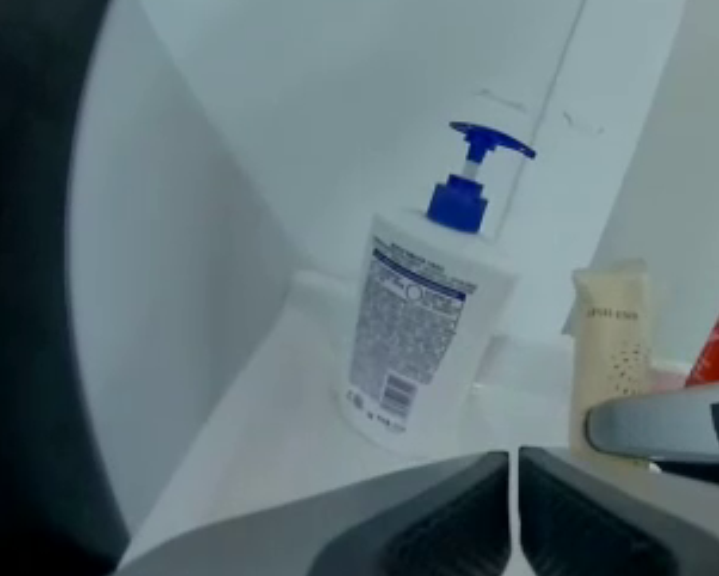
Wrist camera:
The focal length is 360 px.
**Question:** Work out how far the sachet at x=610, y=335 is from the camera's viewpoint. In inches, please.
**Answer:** It's 6.1 inches away.

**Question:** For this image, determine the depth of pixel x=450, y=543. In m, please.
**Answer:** Around 0.076 meters.

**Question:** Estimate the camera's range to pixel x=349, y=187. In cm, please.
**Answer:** Depth: 30.4 centimeters.

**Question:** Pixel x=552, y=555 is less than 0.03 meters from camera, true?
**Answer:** No

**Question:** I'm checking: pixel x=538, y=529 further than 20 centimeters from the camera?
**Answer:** No

